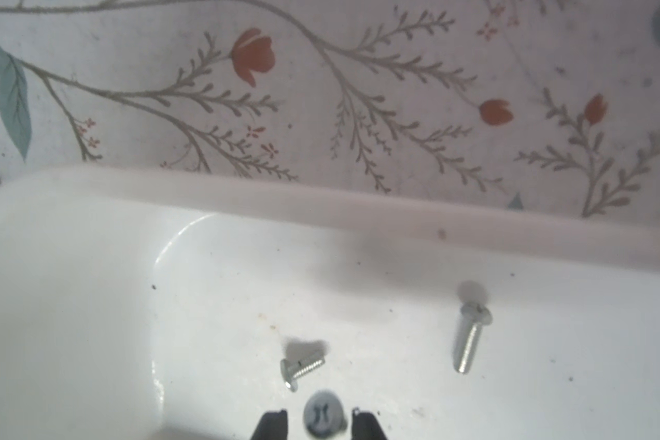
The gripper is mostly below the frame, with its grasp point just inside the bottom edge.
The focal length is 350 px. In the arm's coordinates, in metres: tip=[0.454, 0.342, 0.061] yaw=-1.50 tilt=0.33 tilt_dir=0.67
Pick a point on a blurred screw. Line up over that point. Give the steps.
Blurred screw: at (325, 422)
Going straight down, the gripper lands at: (338, 359)
Error right in the picture ≈ -0.005 m
Error up in the picture ≈ -0.027 m
Picture right, in the arm's axes = (cos(yaw), sin(yaw)) = (cos(-1.50), sin(-1.50)) = (0.071, -0.997)
Picture up, in the arm's axes = (-sin(yaw), cos(yaw)) = (0.997, 0.071)
Move = error right × picture right + error up × picture up = -0.005 × (0.071, -0.997) + (-0.027) × (0.997, 0.071) = (-0.027, 0.003) m
New position = tip + move = (0.454, 0.342) + (-0.027, 0.003) = (0.427, 0.345) m
Distance to move = √((-0.027)² + 0.003²) = 0.027 m
Lined up before the move (within 0.02 m)? 0.027 ≥ 0.02, so no
